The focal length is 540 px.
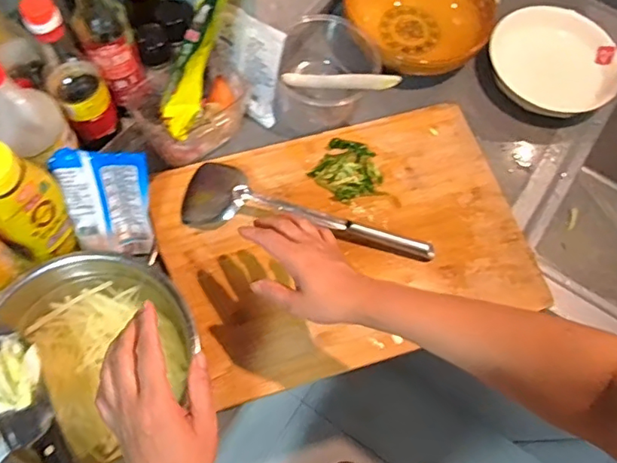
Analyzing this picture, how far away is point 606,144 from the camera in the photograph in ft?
3.293

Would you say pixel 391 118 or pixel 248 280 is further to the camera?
pixel 391 118

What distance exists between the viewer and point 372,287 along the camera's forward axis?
0.505 meters

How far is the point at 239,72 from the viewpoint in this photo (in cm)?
72.9

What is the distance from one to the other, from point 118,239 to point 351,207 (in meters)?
0.310

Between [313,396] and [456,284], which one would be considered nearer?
[456,284]

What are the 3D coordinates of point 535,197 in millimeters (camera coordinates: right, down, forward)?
(324, -49, 784)

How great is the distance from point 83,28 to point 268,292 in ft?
1.352

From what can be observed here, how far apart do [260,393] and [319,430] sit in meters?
0.807

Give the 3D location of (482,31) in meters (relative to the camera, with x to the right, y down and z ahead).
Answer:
(0.278, -0.321, 0.875)

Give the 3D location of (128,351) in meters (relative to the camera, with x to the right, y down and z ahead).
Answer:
(-0.152, 0.101, 0.447)

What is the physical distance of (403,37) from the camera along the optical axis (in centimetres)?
87.4

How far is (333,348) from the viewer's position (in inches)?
26.54

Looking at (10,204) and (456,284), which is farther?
(456,284)

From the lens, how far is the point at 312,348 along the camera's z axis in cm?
66.5

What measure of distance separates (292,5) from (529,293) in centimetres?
51.6

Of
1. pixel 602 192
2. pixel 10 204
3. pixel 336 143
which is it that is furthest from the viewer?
pixel 602 192

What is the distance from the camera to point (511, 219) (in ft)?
2.464

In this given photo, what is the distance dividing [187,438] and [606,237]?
890 mm

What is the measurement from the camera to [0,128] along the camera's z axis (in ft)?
2.003

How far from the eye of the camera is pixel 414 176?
30.33 inches

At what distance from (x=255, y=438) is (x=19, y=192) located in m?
1.038

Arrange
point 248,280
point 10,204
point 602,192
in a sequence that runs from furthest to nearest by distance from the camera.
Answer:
point 602,192, point 248,280, point 10,204
